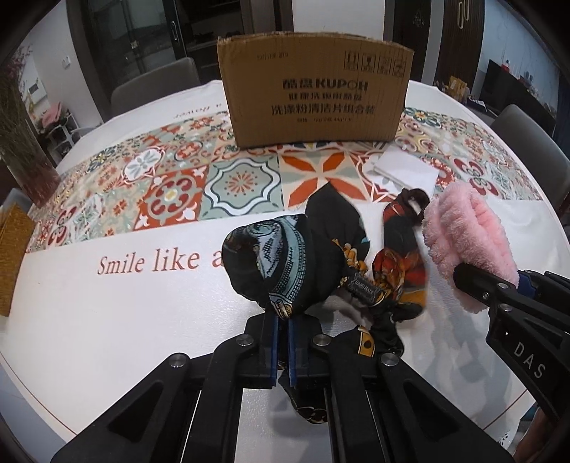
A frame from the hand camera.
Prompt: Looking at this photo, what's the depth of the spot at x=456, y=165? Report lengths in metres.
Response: Around 0.256 metres

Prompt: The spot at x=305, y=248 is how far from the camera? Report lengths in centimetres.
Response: Around 10.0 centimetres

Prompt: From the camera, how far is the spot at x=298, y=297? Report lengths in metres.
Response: Around 0.095 metres

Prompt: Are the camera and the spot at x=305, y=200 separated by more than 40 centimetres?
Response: No

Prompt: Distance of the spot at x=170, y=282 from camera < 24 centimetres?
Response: Yes

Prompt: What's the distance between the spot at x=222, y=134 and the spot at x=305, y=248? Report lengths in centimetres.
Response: Around 30.5 centimetres

